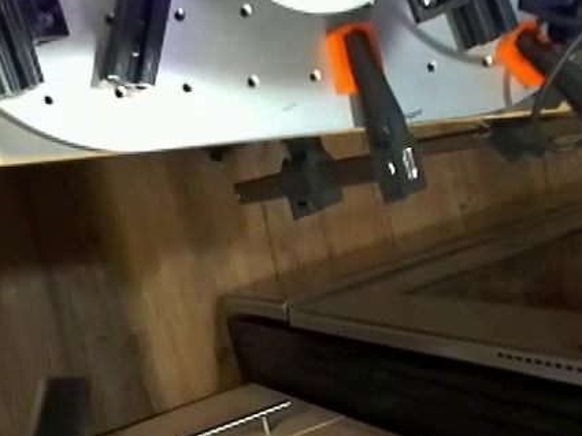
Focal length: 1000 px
What distance separates the surface at (321, 164) from the surface at (245, 48)?
roughly 4.9 inches
What distance separates the surface at (175, 361) from the surface at (275, 226)?
roughly 10.6 inches
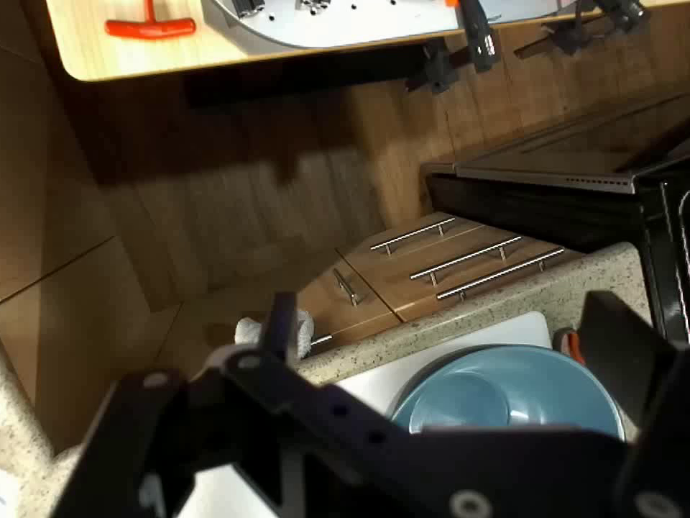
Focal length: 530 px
What distance separates the surface at (64, 359) from the surface at (75, 410)?
roughly 3.1 inches
What distance separates the surface at (131, 221) from the surface at (647, 222)?
roughly 46.5 inches
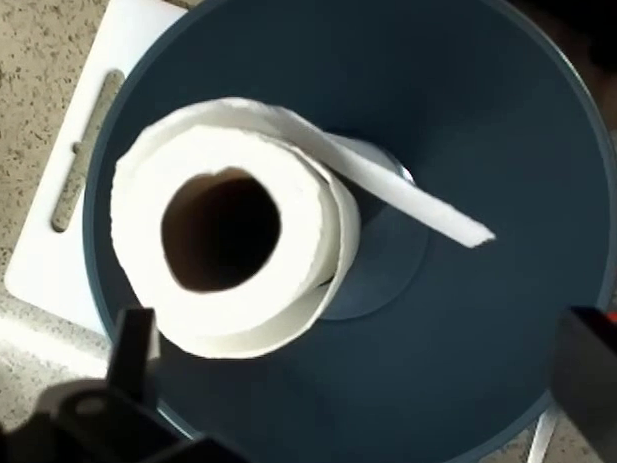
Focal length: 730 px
What distance separates the surface at (432, 120) from the surface at (268, 429)?
roughly 8.9 inches
What distance separates the surface at (275, 64) from the surface at (303, 426)?
roughly 9.0 inches
